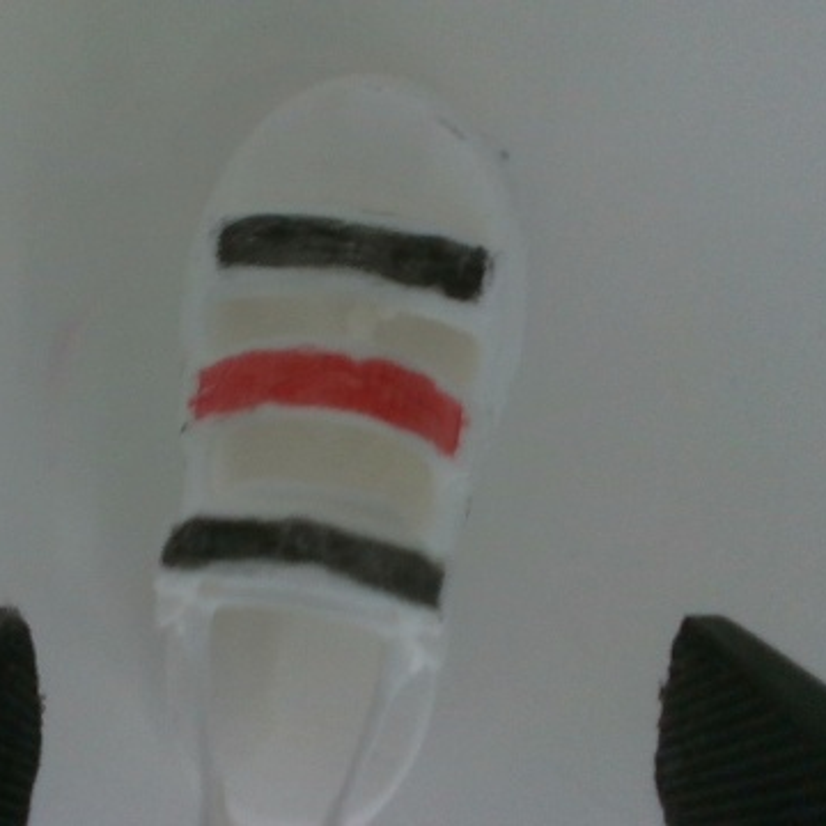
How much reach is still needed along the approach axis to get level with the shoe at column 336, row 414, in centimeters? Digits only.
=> 4
